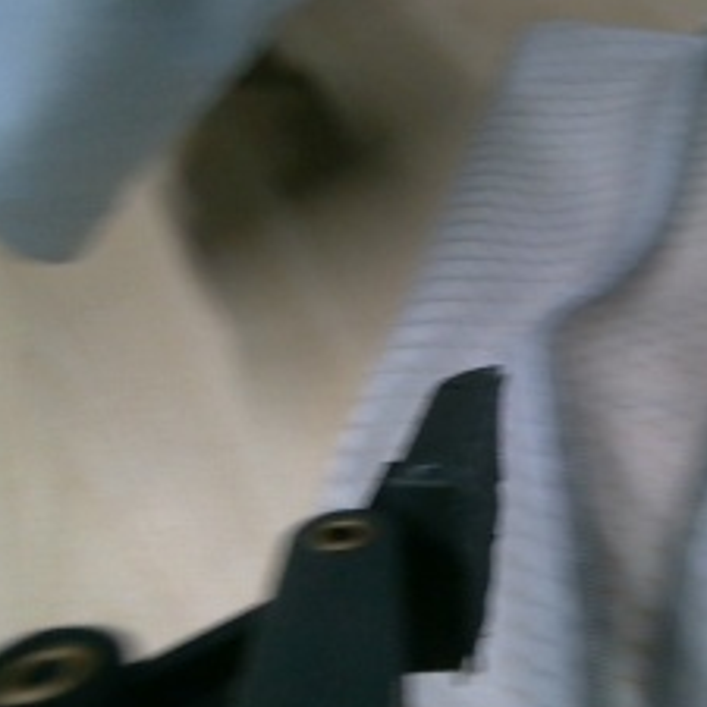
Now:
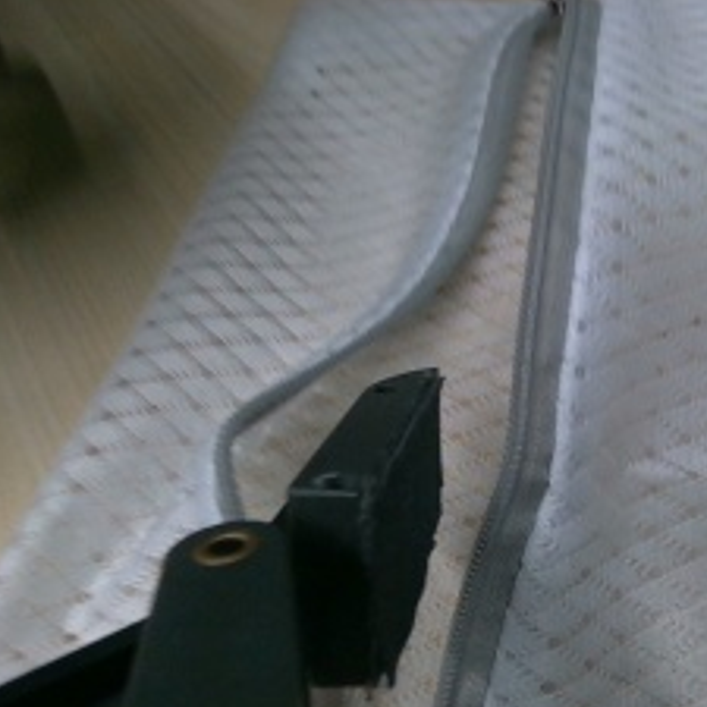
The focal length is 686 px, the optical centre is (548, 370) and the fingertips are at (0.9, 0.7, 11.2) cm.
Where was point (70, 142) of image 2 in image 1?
[346, 134]
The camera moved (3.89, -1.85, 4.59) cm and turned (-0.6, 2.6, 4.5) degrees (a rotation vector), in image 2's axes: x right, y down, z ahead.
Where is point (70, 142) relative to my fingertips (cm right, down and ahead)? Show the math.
Same point in image 1: (346, 134)
Lens distortion: small
Corrected for the turn = (346, 134) rotated by (0.6, -2.6, -4.5) degrees = (292, 140)
Disparity in x = 292 − 70 = 222 px
Pixels from centre = 292 − 548 = -256 px
Depth = (focal length × move right − pixels from centre × move ahead) ÷ disparity = (686 × 3.89 − (-256) × 4.59) ÷ 222 = (2668.54 − (-1175.04)) ÷ 222 = 3843.58 ÷ 222 = 17.3 cm
Right of the camera ≈ -12.2 cm
Down from the camera ≈ -5.8 cm
From the fingertips = (right, down, depth) − fingertips = (-12.2, -5.8, 17.3) − (0.9, 0.7, 11.2) = (-13.1, -6.5, 6.1) cm
Would the fingertips close on that exact spot? no
